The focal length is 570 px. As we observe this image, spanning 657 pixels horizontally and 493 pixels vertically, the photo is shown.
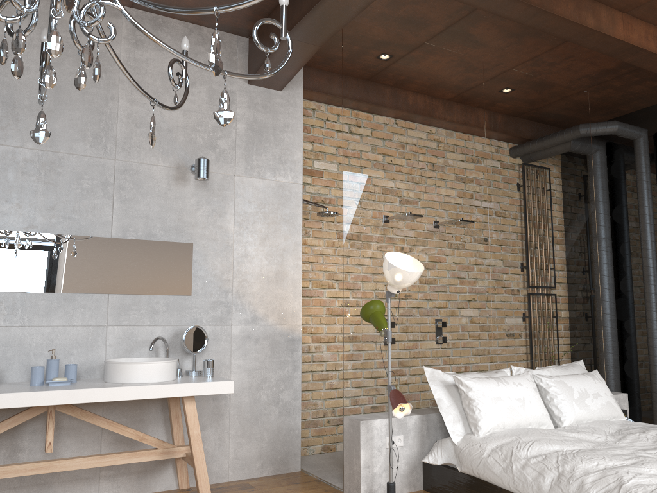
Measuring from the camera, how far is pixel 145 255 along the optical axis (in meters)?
3.93

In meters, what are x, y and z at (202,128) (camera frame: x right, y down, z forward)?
(-0.94, -0.88, 4.25)

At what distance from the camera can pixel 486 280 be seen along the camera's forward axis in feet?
15.2

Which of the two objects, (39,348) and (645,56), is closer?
(39,348)

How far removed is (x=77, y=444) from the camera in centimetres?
360

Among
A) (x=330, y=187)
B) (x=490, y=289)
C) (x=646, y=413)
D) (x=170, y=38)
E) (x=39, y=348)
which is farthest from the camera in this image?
(x=646, y=413)

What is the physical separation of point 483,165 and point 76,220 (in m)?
3.17

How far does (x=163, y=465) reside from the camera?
3.84 m

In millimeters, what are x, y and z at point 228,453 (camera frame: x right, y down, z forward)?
(-718, 1480, 4071)

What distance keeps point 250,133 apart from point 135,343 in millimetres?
1785

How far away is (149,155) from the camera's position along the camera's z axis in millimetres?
4026

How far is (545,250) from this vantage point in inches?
198

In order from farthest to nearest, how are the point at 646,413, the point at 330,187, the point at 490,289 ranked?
1. the point at 646,413
2. the point at 330,187
3. the point at 490,289

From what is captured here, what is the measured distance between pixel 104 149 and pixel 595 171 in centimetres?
500

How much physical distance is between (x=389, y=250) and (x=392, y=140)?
0.84 m

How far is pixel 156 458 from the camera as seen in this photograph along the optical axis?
3.56m

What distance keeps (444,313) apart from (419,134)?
55.4 inches

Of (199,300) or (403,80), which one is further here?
(403,80)

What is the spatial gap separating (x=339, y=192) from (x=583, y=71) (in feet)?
8.05

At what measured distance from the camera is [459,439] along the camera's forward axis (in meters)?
3.67

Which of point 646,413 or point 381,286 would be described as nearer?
point 381,286

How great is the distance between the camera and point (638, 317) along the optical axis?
234 inches

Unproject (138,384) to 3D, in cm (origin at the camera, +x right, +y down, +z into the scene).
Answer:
(-112, 82, 337)
